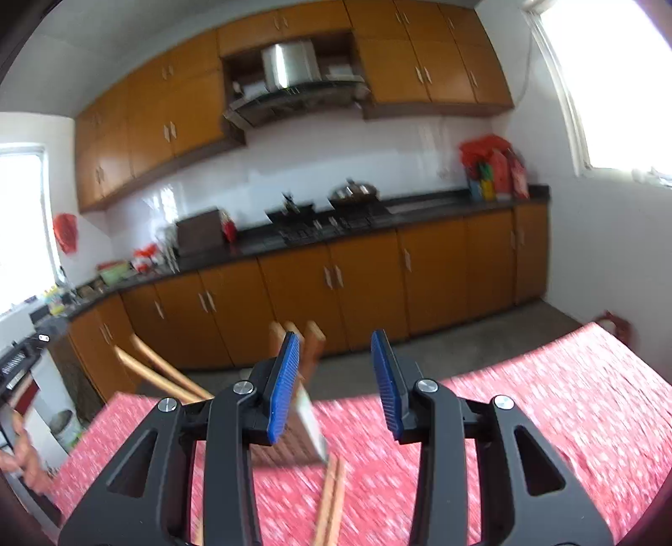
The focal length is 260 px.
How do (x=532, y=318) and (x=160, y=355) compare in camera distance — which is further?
(x=160, y=355)

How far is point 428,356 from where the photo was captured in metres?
1.371

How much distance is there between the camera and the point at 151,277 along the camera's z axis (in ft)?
4.465

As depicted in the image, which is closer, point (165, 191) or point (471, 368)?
point (471, 368)

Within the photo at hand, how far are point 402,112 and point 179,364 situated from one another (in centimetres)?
239.3

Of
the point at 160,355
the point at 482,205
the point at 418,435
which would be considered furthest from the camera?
the point at 160,355

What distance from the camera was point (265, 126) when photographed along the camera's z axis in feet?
5.407

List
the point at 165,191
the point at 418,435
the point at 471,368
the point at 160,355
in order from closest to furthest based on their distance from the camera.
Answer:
the point at 418,435 → the point at 471,368 → the point at 160,355 → the point at 165,191

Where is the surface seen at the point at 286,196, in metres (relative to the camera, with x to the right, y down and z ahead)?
(-0.292, -0.452, 1.468)

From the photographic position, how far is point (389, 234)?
1330 millimetres

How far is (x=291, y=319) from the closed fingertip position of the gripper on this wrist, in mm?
1364

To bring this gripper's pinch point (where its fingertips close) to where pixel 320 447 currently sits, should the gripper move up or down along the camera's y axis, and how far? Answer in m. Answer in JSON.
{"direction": "down", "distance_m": 0.199}

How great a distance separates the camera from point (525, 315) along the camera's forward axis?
1437 mm

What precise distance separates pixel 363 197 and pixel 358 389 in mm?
1066

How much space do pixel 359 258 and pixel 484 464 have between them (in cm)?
131.8

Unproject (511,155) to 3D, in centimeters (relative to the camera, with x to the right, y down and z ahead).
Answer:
(124.6, -83.6, 138.9)

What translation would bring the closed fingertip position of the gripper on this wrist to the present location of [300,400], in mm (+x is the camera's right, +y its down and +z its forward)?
(-39, 103, 128)

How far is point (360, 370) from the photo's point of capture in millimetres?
1394

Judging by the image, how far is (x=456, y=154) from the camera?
68.07 inches

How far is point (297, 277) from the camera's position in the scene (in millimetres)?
1378

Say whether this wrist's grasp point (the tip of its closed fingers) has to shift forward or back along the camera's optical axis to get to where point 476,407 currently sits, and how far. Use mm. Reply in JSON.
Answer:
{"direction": "back", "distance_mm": 60}

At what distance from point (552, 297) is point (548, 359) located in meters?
1.581

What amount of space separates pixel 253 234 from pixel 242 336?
0.758 metres

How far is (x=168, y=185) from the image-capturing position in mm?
1730

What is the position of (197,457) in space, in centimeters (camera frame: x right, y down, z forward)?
(-22.8, 30.3, 30.0)

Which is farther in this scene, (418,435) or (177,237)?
(177,237)

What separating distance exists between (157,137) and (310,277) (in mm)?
1433
